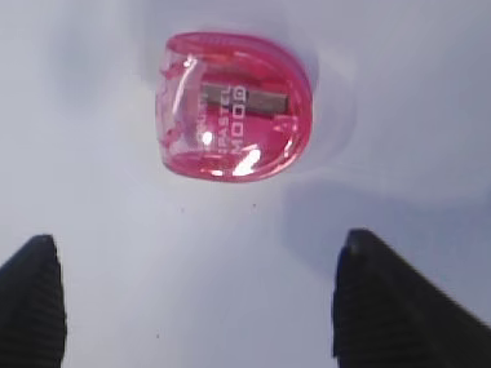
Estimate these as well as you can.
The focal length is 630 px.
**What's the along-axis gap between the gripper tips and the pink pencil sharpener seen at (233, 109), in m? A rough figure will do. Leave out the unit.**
0.05

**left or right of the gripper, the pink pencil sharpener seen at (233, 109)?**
right

